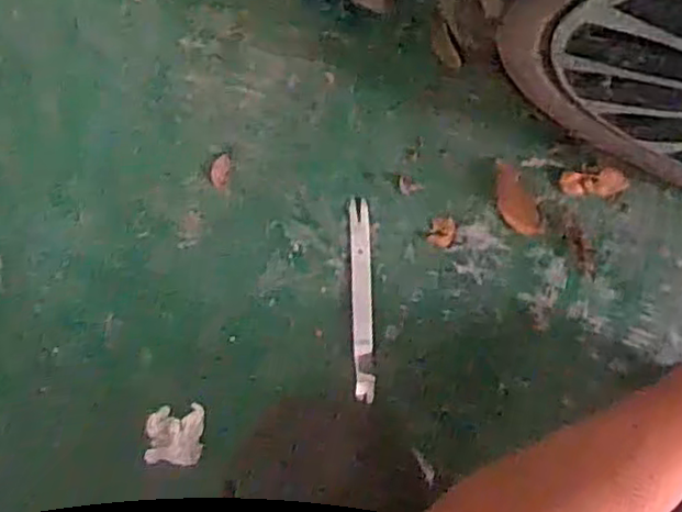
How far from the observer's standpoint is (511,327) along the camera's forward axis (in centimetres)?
84.0

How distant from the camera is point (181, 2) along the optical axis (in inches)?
37.41

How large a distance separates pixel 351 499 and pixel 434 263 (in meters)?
0.278

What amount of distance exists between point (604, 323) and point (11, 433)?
0.723 meters

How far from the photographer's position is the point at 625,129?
25.57 inches

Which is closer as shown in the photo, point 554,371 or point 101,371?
point 554,371

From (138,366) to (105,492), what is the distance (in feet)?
0.497

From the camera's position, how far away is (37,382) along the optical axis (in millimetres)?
942

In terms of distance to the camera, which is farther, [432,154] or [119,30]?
[119,30]

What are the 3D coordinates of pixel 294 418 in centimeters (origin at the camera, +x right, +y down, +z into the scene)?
(-5.3, 18.6, 86.7)

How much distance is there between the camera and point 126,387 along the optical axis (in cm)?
91.5

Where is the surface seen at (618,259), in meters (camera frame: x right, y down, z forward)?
(0.297, 0.004, 0.818)

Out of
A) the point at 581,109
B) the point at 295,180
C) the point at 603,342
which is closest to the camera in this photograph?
the point at 581,109

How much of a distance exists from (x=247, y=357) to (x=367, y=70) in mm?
365

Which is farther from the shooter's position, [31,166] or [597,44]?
[31,166]

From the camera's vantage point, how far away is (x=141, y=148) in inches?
37.35

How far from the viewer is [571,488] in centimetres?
38.2

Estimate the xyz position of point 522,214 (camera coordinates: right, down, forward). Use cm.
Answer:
(20.0, -4.5, 84.0)

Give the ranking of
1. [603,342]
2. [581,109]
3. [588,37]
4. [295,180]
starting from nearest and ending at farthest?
[588,37]
[581,109]
[603,342]
[295,180]

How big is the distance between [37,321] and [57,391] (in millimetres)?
93

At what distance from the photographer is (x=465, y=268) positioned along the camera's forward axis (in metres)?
0.853

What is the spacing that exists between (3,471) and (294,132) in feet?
1.820

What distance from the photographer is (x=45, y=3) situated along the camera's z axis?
3.214 ft
